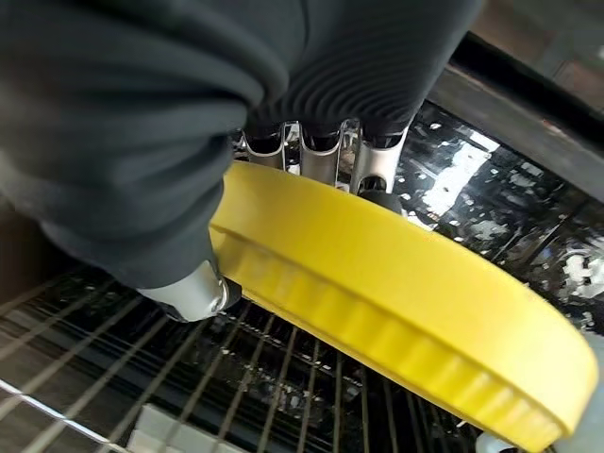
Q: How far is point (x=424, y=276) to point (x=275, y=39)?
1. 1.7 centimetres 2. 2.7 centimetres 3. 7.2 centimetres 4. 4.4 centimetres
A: 3
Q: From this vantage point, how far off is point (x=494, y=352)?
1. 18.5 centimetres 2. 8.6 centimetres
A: 2
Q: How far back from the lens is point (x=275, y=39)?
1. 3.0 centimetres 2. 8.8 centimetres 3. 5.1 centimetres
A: 3
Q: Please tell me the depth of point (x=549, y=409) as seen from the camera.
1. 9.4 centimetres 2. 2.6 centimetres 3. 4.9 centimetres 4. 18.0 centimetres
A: 1
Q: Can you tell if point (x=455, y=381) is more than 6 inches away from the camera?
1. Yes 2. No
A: 2
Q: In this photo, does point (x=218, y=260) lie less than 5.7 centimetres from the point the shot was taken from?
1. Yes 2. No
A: 2
